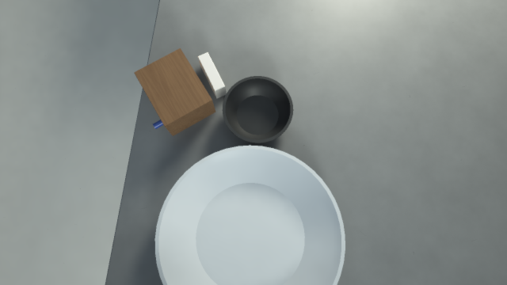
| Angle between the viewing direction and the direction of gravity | 15 degrees |
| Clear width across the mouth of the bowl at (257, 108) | 9.1 cm |
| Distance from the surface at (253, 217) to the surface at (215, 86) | 19.0 cm |
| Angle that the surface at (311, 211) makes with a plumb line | 62 degrees |
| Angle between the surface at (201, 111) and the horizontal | 90 degrees |
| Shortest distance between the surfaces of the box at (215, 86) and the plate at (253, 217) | 8.6 cm |
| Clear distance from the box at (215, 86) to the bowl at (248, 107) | 0.8 cm |
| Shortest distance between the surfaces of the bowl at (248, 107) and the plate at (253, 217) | 0.4 cm |
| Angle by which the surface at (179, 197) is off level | 33 degrees |
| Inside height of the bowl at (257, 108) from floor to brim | 2.6 cm |
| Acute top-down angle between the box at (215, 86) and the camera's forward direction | 27 degrees |
